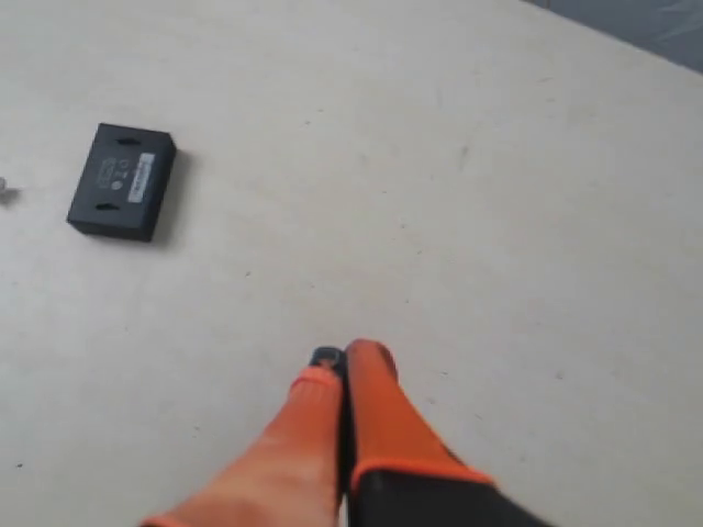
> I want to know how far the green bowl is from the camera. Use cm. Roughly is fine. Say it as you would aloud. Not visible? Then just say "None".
None
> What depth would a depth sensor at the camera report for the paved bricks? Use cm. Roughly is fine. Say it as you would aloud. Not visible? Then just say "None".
None
